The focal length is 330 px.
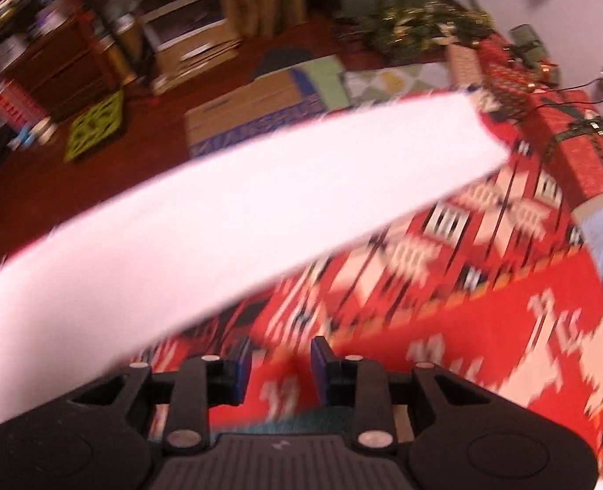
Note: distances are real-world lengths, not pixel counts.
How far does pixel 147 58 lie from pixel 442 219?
156.0 cm

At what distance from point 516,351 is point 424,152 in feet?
0.72

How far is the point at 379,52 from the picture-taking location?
3.768 feet

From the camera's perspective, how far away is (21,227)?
44.16 inches

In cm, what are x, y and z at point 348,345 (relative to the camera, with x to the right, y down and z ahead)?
(3.9, 8.2, 25.9)

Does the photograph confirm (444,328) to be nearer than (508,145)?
Yes

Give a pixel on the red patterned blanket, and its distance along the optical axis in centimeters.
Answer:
(446,292), 26.3 centimeters

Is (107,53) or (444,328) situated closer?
(444,328)

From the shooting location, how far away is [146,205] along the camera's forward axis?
1.166 feet

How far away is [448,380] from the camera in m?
0.08

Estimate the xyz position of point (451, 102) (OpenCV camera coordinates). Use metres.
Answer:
(0.187, -0.179, 0.348)

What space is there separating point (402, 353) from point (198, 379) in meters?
0.21

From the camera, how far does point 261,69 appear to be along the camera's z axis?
120.8cm

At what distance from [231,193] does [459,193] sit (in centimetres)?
23.7

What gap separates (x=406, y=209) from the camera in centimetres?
30.1

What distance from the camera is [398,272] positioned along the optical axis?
0.28m

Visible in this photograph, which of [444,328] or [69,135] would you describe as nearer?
[444,328]

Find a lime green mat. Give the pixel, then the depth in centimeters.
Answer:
(97, 125), 122.1 centimeters

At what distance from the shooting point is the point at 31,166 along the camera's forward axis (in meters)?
1.31
